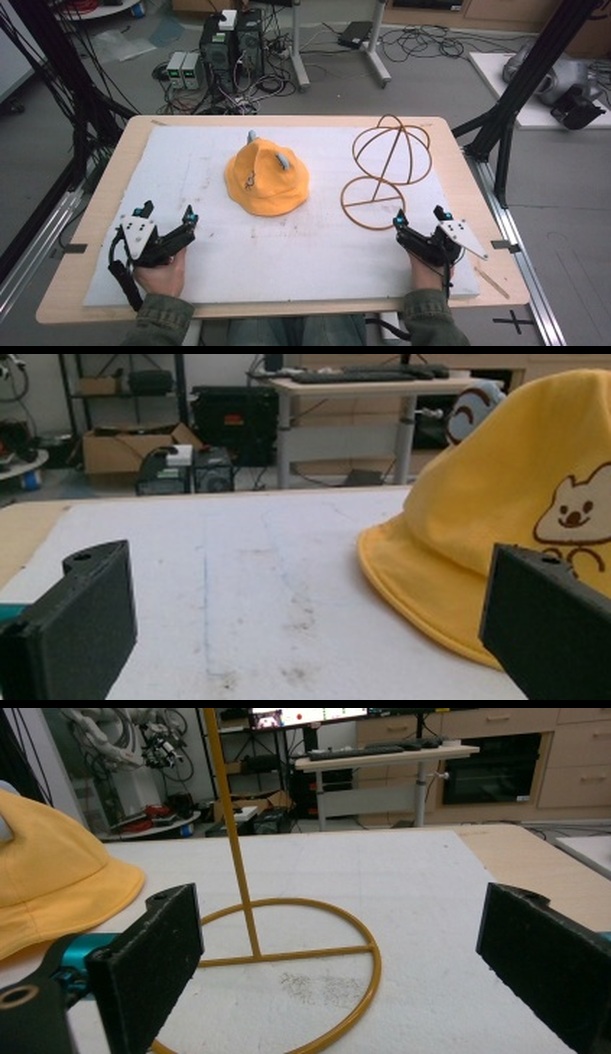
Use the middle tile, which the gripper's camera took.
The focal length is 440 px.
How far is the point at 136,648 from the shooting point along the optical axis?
227 millimetres

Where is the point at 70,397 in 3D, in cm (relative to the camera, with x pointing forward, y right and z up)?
(264.8, -147.7, 81.3)

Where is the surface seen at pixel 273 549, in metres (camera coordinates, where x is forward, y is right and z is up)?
(0.339, -0.025, -0.017)

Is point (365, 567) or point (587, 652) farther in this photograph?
point (365, 567)

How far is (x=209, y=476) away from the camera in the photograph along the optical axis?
168.7 cm

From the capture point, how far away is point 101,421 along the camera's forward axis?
2.914 m

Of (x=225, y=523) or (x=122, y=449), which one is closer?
(x=225, y=523)

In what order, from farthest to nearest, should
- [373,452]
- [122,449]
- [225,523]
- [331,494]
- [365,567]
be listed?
[122,449]
[373,452]
[331,494]
[225,523]
[365,567]

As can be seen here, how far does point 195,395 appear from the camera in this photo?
275.9cm

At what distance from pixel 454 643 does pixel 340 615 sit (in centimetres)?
6.3

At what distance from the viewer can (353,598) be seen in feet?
0.919

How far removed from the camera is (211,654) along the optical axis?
0.225 m

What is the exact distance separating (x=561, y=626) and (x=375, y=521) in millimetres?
320

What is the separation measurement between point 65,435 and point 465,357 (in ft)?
8.215

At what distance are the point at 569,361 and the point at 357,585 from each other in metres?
2.980

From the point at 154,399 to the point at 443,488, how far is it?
2957 millimetres

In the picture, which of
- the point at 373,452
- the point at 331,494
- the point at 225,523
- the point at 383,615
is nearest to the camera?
the point at 383,615

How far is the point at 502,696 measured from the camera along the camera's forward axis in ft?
0.680

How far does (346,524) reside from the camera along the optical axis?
38.9cm

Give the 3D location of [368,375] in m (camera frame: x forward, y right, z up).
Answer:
(1.661, 0.229, 0.556)

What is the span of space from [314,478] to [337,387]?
48.51 inches

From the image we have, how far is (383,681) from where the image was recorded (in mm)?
213

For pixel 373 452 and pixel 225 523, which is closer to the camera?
pixel 225 523
